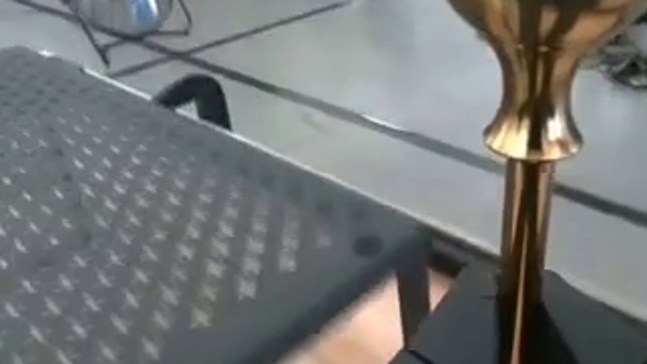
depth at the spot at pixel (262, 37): 3.41 m
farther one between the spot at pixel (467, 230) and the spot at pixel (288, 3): The spot at pixel (288, 3)
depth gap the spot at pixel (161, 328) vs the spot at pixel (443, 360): 0.13 m
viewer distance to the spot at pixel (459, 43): 3.16 m
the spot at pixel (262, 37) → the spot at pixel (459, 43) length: 1.00 m
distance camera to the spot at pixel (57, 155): 0.30 m
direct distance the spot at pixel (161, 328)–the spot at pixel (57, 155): 0.14 m
